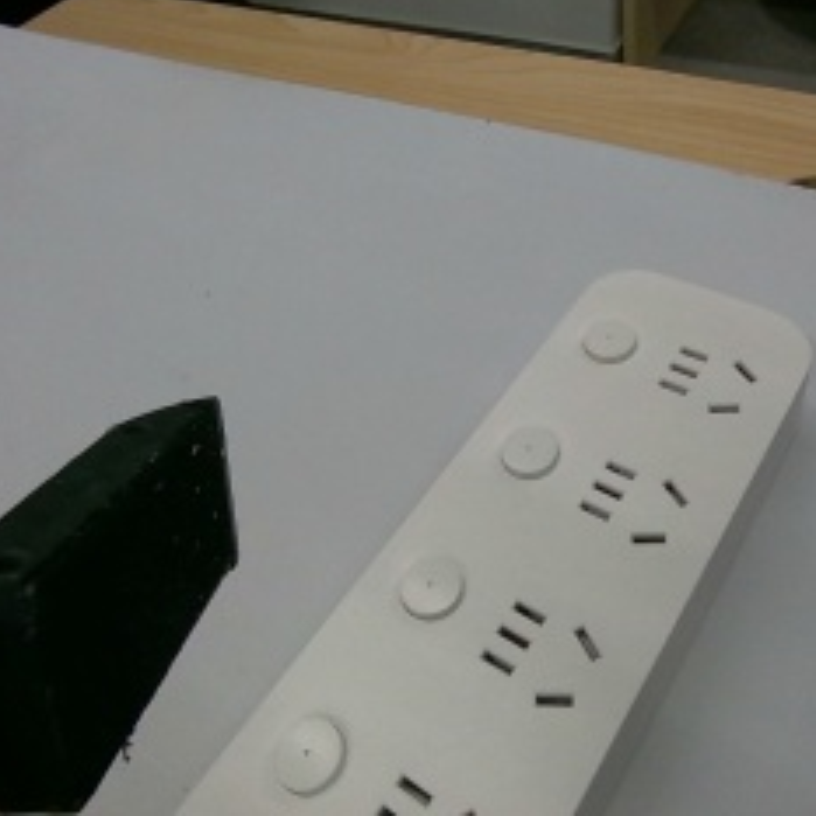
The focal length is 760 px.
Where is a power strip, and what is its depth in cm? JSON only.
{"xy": [537, 569], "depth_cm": 17.6}
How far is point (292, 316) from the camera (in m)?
0.286
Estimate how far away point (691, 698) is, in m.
0.183
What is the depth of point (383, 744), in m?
0.156
